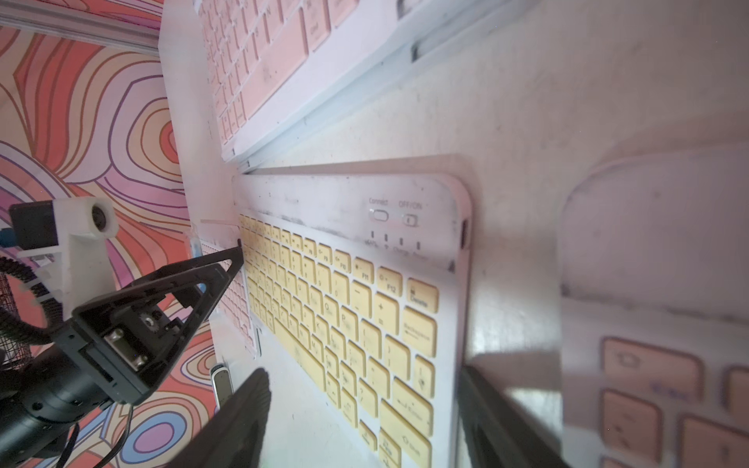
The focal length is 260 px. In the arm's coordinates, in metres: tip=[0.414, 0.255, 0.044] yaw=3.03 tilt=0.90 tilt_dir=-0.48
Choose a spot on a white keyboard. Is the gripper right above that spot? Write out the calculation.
White keyboard: pixel (355, 246)
Spot straight below the gripper: (412, 352)
Offset right in the image ≈ -0.036 m
Offset up in the image ≈ 0.037 m
Image right, in the arm's axes = (cos(yaw), sin(yaw)) = (cos(3.03), sin(3.03)) = (-0.994, 0.111)
Image up, in the arm's axes = (-sin(yaw), cos(yaw)) = (-0.111, -0.994)
Move = offset right * image right + offset up * image up = -0.036 * (-0.994, 0.111) + 0.037 * (-0.111, -0.994) = (0.032, -0.041) m
Goal = tip + move = (0.414, 0.255) + (0.032, -0.041) = (0.446, 0.214) m
Distance to move = sqrt(0.032^2 + (-0.041)^2) = 0.052 m
Lined up (within 0.02 m)? 0.052 >= 0.02, so no
